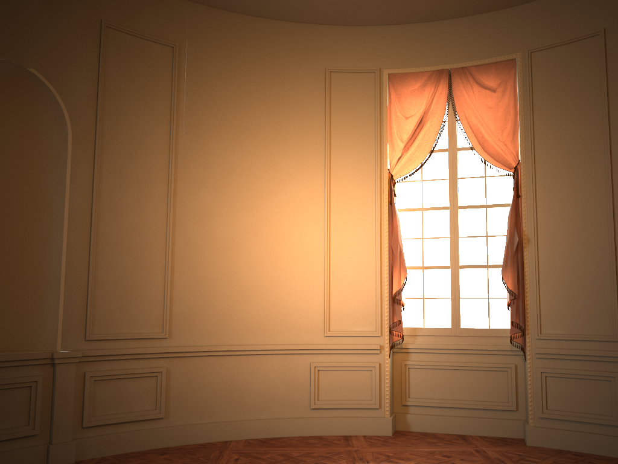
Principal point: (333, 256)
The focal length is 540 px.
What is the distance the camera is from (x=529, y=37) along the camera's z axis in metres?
5.26

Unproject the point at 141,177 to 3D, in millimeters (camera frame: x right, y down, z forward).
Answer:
(-1756, -719, 4891)

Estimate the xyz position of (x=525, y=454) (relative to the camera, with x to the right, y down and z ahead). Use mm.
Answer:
(1653, 1700, 4618)

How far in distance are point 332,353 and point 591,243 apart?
103 inches

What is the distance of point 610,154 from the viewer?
4748 millimetres

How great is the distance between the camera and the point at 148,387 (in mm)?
4781

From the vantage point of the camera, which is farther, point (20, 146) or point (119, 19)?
point (119, 19)

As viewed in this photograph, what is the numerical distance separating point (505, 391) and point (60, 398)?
401 centimetres

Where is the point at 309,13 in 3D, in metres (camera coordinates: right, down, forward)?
(-0.25, -2.50, 5.51)

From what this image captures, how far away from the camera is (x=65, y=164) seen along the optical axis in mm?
4480

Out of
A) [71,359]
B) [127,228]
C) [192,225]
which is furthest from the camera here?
[192,225]

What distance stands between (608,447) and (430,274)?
2214 mm

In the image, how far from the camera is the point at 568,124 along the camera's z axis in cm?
500

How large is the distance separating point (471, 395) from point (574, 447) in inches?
40.9

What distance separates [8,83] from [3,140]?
47 centimetres

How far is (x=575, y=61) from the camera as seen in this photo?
5008 millimetres

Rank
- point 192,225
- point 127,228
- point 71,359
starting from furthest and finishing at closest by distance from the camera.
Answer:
point 192,225 > point 127,228 > point 71,359

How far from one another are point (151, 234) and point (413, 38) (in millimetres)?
3374

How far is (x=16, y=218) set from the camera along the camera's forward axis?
4491mm

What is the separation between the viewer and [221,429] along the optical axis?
16.5 ft

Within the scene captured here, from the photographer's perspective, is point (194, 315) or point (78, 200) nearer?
point (78, 200)

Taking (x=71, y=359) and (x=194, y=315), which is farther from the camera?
(x=194, y=315)

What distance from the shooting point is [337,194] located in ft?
18.2
